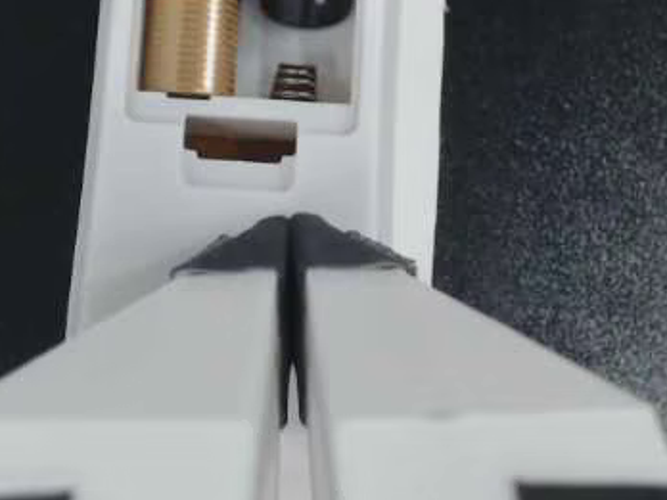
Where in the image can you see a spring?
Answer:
(294,83)
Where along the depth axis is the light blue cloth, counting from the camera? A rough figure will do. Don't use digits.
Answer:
not in this picture
